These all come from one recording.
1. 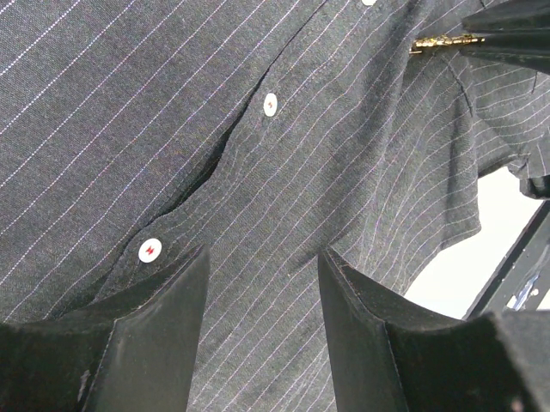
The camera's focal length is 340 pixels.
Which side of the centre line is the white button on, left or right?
Left
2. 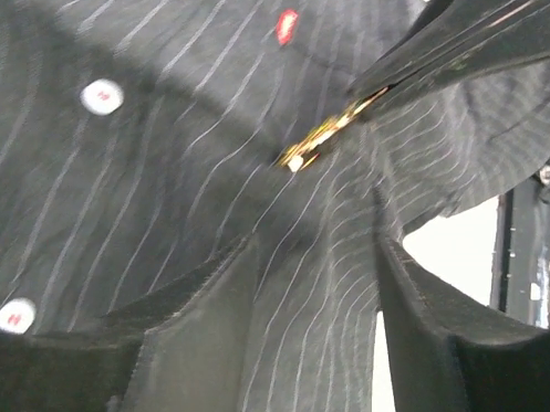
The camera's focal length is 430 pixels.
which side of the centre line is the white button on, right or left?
Left
